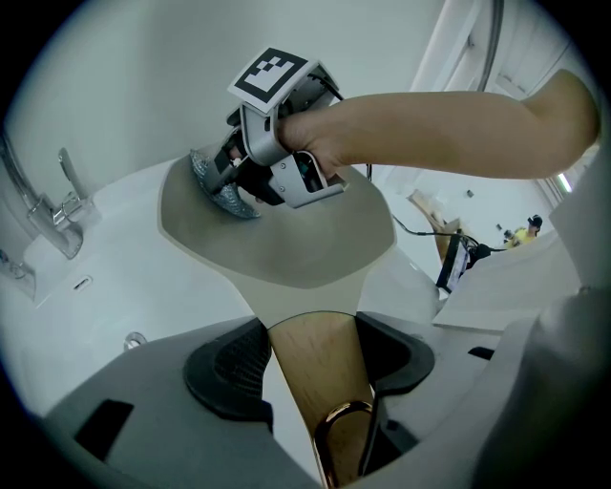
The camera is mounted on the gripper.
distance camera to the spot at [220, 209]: 0.184 m
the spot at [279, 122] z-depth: 0.102 m
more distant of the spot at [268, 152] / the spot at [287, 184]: the spot at [287, 184]
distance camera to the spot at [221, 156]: 0.126 m
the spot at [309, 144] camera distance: 0.111 m
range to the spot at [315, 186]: 0.124 m
